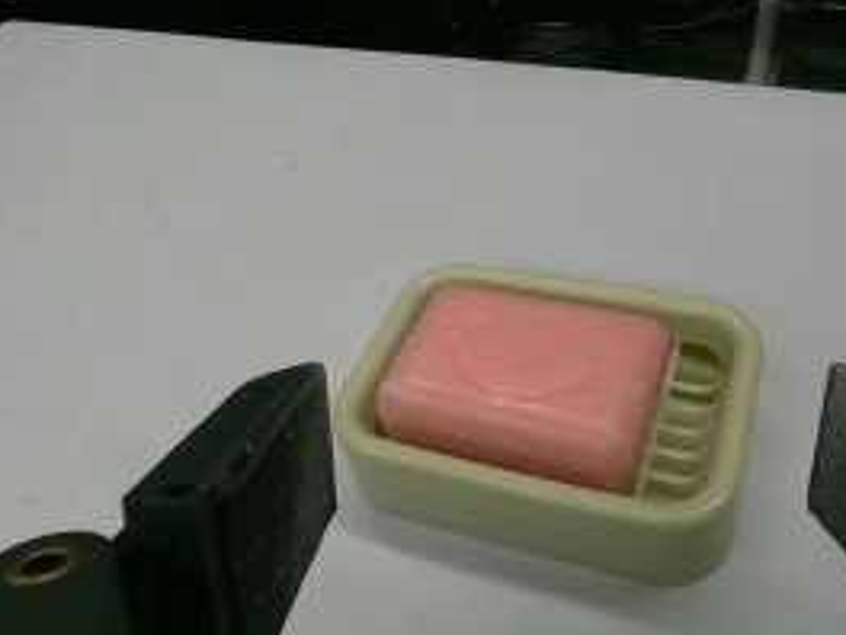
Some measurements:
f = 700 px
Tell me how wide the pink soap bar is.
7.7 centimeters.
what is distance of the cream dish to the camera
19.2 centimeters.
